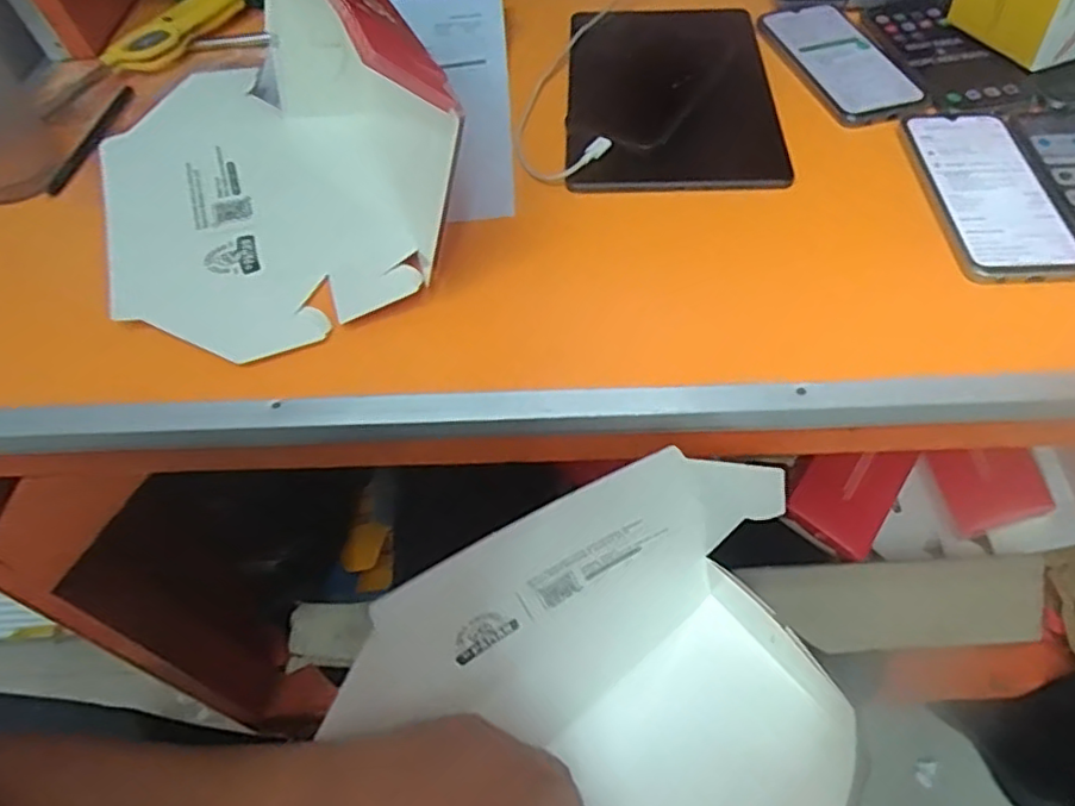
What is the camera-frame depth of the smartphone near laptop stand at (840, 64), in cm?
61.0
